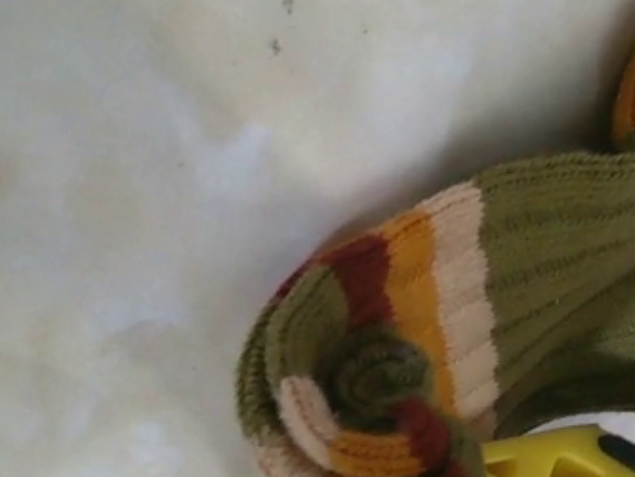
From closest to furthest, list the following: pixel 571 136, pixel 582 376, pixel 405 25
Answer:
pixel 405 25 → pixel 571 136 → pixel 582 376

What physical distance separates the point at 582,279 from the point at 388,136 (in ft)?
0.184

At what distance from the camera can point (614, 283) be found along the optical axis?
0.147m

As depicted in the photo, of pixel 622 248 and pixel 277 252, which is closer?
pixel 277 252

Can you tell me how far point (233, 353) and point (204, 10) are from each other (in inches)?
1.94

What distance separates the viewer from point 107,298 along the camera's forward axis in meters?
0.091

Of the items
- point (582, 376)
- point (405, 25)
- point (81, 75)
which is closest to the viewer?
point (81, 75)

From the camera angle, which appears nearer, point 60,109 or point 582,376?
point 60,109

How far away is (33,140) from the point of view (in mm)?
76

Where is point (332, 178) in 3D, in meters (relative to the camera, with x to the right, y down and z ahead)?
(0.002, -0.008, 0.103)

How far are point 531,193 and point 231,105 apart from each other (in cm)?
5.0

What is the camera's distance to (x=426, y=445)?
0.098 m

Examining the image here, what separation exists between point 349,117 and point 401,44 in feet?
0.037

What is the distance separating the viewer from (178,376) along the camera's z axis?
4.11 inches

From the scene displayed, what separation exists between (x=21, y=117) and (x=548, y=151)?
0.090 metres

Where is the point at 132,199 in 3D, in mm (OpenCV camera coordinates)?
(-20, -4, 86)

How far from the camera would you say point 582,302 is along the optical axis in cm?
14.4

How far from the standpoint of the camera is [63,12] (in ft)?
0.236

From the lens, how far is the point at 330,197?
10.5 centimetres

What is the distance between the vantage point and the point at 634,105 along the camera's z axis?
129mm

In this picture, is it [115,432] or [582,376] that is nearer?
[115,432]

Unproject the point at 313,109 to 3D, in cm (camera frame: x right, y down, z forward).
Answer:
(0.0, -1.6, 9.5)

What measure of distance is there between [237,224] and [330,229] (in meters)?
0.016
